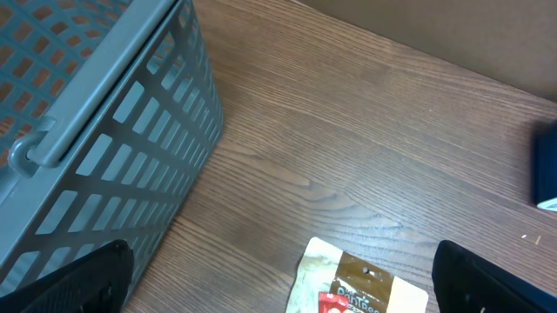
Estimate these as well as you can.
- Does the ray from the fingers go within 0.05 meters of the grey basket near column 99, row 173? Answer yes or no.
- no
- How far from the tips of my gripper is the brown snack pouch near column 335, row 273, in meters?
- 0.282 meters
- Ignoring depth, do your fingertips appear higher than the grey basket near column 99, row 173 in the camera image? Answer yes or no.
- no
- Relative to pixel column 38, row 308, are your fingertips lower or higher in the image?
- higher
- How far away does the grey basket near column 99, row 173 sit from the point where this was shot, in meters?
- 0.186 meters
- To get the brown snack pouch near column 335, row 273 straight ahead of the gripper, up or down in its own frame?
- down
